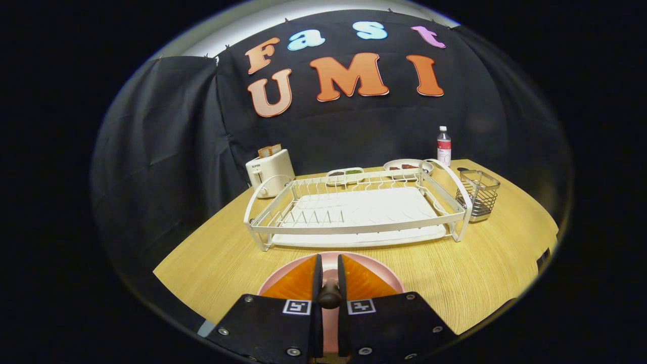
1. Identify whichever of the rack @ (354, 228) and the surface at (360, 88) lies farther from the camera.
The surface at (360, 88).
2. distance from the rack @ (354, 228) to the surface at (428, 216)?
About 7.6 inches.
3. checking depth order, the surface at (236, 163) or the surface at (327, 94) nearer the camera?
The surface at (327, 94).
